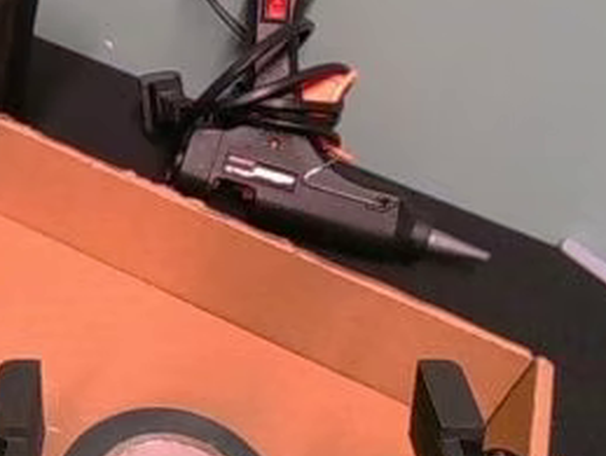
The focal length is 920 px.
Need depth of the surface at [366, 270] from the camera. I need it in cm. Looks like 36.3 centimeters.
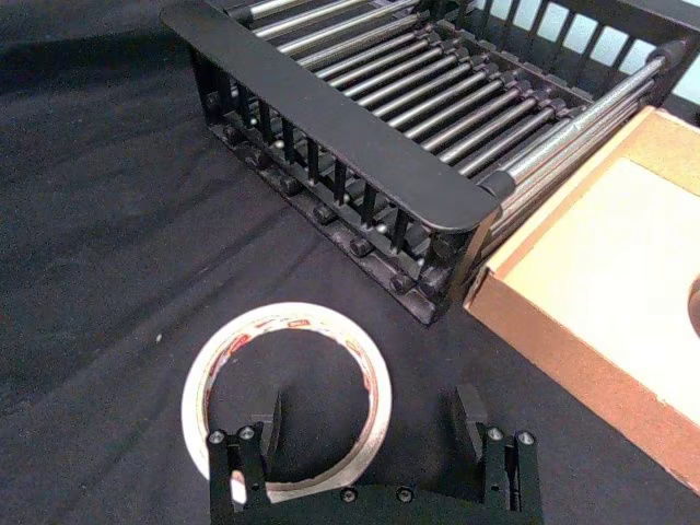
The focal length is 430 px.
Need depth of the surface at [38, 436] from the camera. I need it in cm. Looks like 18.5 centimeters.
